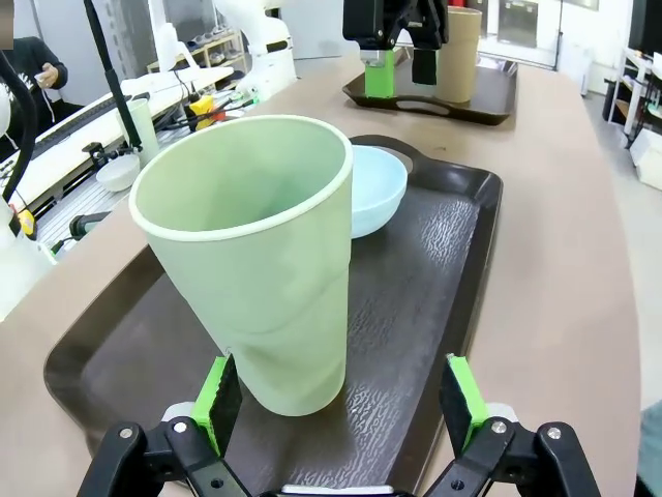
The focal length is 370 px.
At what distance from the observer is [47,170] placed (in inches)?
32.04

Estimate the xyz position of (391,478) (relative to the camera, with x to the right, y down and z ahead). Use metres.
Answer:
(0.033, 0.126, 0.189)

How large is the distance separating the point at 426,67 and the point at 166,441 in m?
0.36

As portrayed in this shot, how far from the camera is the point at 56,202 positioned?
78.7cm

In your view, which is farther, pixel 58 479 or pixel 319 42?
pixel 319 42

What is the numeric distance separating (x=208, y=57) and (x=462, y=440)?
11.807ft

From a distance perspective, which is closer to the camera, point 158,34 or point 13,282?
point 13,282

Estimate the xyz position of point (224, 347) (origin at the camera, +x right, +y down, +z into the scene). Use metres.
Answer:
(-0.050, 0.041, 0.166)

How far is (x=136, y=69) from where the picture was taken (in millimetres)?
2686

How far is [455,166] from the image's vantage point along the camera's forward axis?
0.38 meters

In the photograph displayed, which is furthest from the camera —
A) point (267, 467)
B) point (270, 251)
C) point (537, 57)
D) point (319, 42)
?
point (319, 42)

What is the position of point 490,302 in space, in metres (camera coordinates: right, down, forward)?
(0.126, 0.035, 0.283)

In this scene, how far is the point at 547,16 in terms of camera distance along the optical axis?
116.06 inches

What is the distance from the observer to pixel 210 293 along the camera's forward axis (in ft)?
0.41

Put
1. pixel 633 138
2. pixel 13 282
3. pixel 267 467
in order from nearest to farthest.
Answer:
pixel 267 467 → pixel 13 282 → pixel 633 138

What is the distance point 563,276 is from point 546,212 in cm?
9.5

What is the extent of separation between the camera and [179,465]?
0.09m

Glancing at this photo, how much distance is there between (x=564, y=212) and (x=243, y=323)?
0.37 m

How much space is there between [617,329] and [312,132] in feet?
0.93

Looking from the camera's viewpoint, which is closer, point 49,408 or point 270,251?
point 270,251

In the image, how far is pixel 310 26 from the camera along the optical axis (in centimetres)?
398.9

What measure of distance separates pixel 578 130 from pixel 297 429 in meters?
0.61

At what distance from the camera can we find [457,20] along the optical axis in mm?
461
